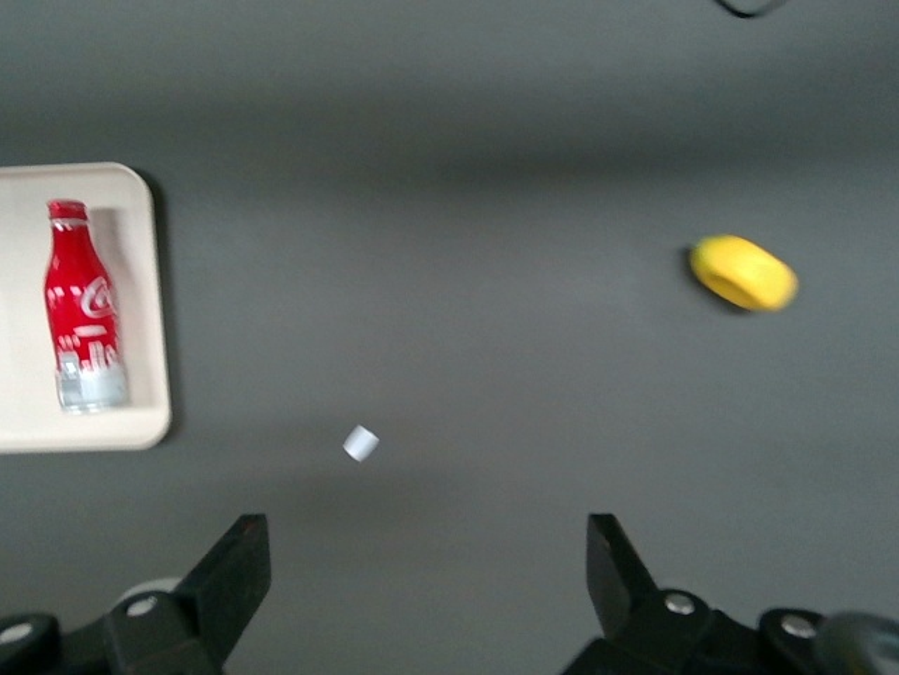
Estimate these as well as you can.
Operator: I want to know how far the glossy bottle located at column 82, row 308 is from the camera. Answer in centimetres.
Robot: 48.4 centimetres
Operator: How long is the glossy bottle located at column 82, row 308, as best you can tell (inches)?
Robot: 7.6 inches
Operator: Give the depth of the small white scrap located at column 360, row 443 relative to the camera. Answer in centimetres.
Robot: 51.7 centimetres
